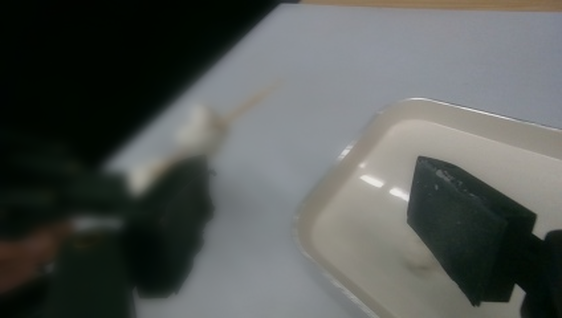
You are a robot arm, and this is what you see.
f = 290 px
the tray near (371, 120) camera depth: 0.234 m
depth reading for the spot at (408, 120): 0.236 m
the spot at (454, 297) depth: 0.157 m
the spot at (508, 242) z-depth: 0.062 m
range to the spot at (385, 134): 0.239 m
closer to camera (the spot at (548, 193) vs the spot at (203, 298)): the spot at (548, 193)
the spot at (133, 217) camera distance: 0.064 m
